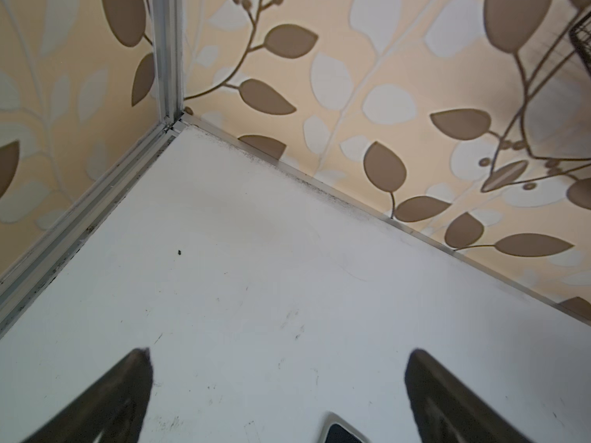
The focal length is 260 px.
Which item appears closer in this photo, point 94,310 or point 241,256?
point 94,310

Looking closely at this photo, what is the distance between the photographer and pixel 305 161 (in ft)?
1.792

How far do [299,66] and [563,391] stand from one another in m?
0.706

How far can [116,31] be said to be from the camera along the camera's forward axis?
317 mm

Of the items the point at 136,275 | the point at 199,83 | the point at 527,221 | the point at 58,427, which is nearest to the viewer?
the point at 58,427

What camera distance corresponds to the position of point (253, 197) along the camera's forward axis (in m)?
0.475

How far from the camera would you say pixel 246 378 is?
0.332 m

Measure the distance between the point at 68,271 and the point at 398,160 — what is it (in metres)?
0.531

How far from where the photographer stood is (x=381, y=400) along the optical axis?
1.249 feet

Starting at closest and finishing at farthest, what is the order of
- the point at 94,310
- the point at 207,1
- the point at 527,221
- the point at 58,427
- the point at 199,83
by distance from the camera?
1. the point at 58,427
2. the point at 94,310
3. the point at 207,1
4. the point at 199,83
5. the point at 527,221

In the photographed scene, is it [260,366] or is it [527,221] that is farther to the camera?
[527,221]

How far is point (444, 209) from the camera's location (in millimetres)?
543

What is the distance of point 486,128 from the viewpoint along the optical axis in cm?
41.6

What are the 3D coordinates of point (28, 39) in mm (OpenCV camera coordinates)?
(-254, -162, 229)

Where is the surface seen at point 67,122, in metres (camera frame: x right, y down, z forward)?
(-0.285, -0.115, 0.306)

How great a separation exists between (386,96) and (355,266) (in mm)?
270

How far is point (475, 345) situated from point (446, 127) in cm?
35.7

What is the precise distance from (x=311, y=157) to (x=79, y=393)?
18.79 inches

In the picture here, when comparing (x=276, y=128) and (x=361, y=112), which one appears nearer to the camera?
(x=361, y=112)

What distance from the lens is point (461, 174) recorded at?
48.0 cm

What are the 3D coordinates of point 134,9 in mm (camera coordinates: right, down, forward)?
(-217, -267, 333)

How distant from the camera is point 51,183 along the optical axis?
0.324 m
